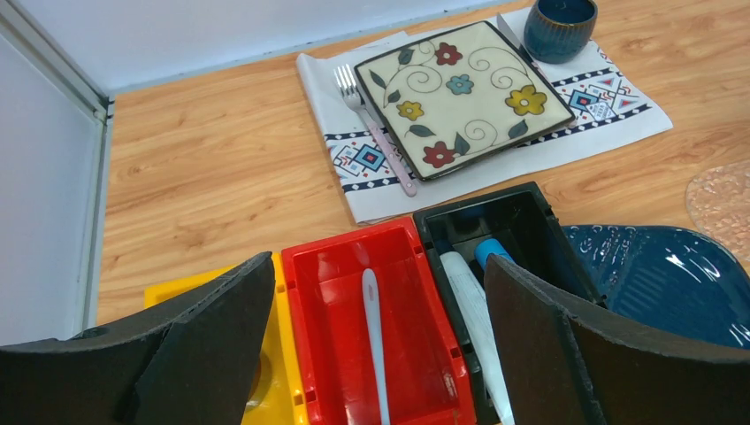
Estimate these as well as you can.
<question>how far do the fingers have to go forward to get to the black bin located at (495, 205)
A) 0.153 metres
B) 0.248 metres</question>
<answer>A) 0.153 metres</answer>
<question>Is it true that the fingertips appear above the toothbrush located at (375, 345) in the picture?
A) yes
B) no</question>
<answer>A) yes</answer>
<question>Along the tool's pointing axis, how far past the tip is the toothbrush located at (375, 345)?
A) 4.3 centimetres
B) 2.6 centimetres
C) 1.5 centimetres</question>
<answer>A) 4.3 centimetres</answer>
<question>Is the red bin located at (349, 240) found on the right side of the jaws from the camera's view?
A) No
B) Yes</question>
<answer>A) No</answer>
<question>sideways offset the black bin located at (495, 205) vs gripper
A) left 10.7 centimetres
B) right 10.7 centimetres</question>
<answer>B) right 10.7 centimetres</answer>
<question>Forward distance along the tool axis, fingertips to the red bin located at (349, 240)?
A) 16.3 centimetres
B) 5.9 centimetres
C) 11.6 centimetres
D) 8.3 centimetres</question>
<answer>C) 11.6 centimetres</answer>
